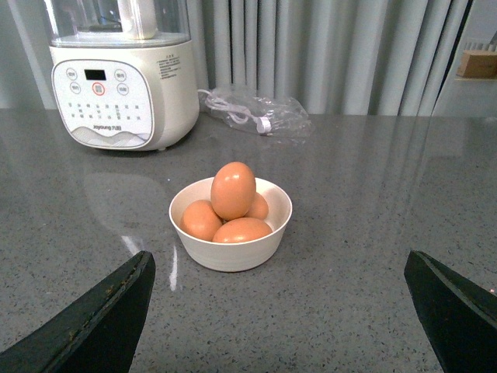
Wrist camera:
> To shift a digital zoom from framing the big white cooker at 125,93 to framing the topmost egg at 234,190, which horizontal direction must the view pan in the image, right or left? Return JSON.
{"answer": "right"}
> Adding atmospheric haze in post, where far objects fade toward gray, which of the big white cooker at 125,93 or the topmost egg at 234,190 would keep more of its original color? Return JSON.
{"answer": "the topmost egg"}
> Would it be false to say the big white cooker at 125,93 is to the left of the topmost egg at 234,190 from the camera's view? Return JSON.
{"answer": "no"}
